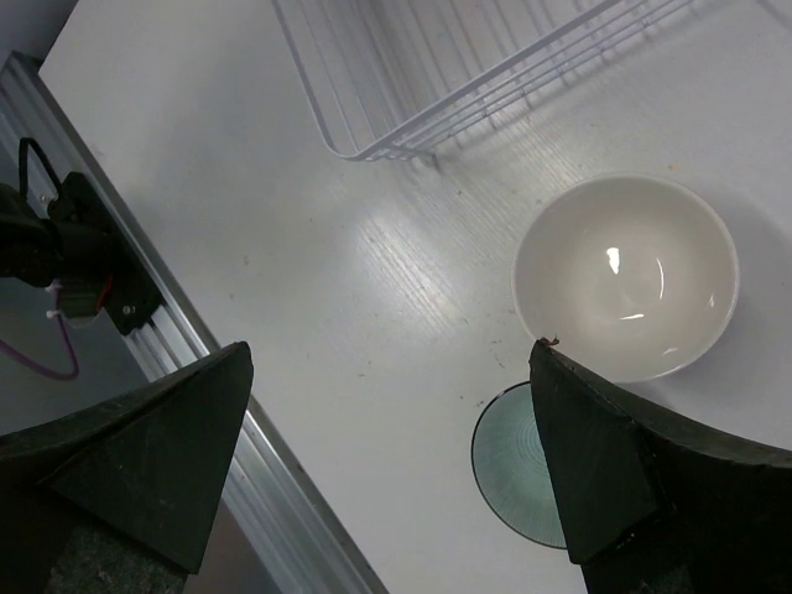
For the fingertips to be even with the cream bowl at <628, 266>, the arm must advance 15 centimetres.
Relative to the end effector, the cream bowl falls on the right.
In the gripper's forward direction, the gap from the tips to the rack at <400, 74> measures 33 centimetres.
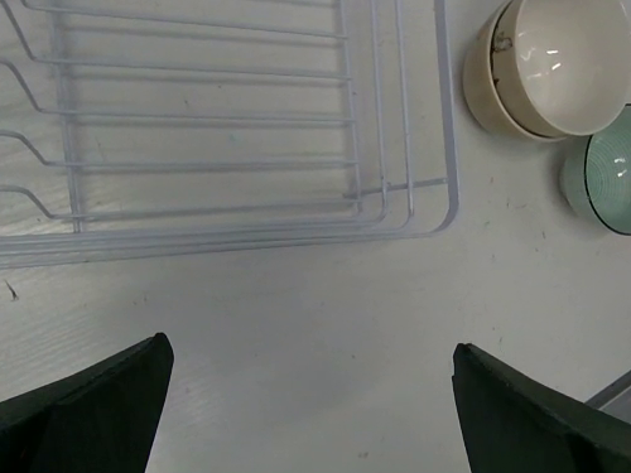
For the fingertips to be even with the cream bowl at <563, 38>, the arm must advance 34 centimetres.
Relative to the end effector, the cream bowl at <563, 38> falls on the right.
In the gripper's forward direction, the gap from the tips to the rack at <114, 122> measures 21 centimetres.
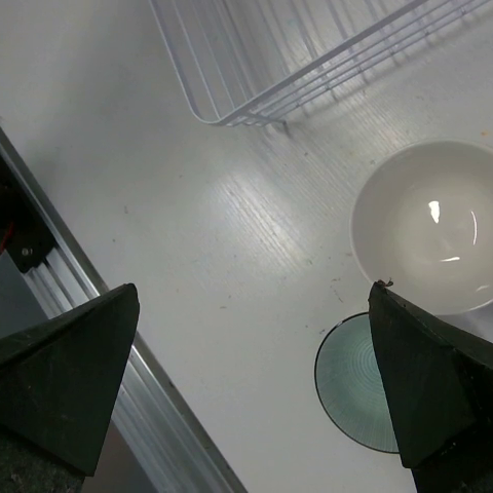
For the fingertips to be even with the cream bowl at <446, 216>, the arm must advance 15 centimetres.
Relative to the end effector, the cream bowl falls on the right.
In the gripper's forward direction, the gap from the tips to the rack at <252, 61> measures 32 centimetres.
